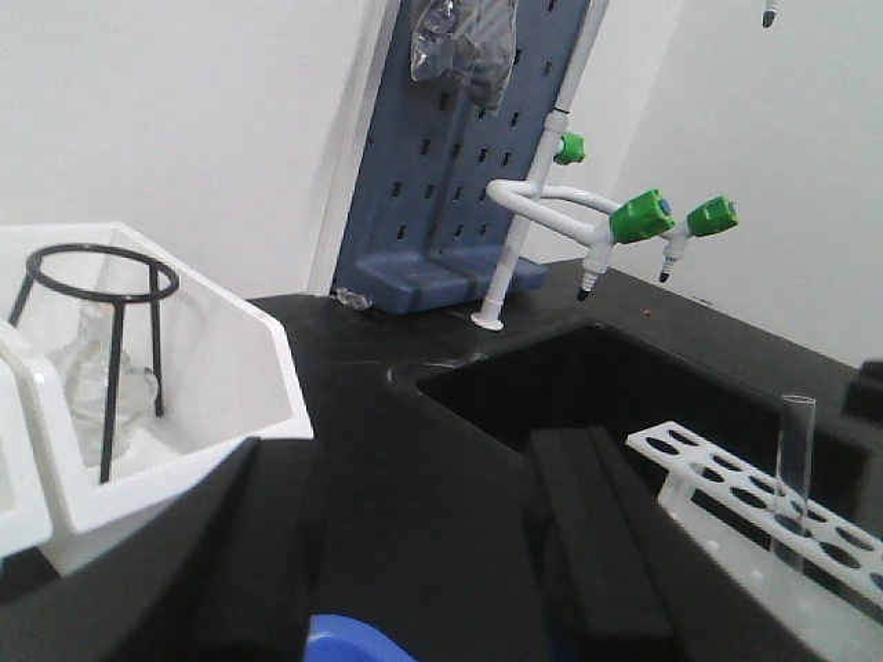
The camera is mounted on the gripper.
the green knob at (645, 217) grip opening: 3.8cm
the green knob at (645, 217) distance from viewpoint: 62.6cm
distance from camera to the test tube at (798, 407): 43.1cm
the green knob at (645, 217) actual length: 5.7cm
